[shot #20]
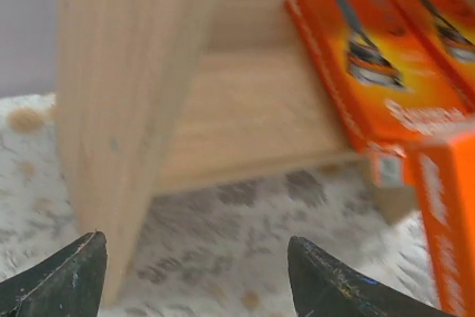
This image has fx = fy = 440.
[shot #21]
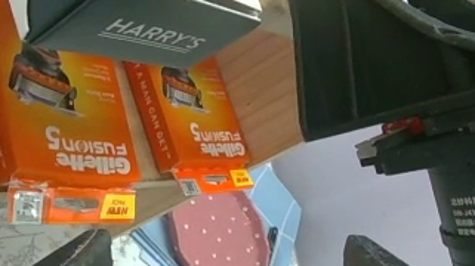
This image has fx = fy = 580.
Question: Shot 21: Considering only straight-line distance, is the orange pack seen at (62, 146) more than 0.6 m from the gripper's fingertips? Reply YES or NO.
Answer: NO.

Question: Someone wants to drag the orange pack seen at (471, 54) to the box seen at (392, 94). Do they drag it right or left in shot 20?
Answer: Left.

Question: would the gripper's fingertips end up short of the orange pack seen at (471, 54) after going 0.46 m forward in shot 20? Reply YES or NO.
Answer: NO.

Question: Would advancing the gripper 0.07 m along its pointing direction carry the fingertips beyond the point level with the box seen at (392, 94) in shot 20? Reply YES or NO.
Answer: NO.

